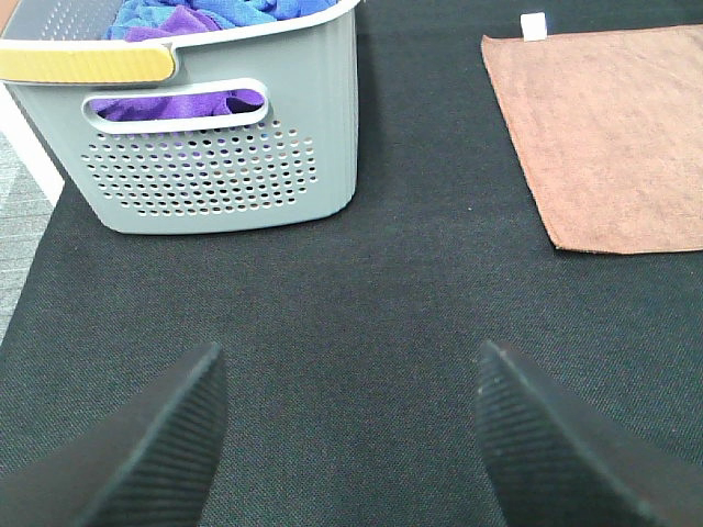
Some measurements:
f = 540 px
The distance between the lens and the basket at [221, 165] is 0.398 meters.
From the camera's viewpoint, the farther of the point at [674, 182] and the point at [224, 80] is the point at [674, 182].
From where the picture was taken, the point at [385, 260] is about 0.441 meters away.
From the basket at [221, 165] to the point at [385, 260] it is 0.149 meters.
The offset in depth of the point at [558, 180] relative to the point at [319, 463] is 0.145 meters.
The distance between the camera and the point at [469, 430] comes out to 0.352 meters.
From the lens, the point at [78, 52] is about 0.316 meters away.
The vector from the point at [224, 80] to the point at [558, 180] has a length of 0.307 meters.
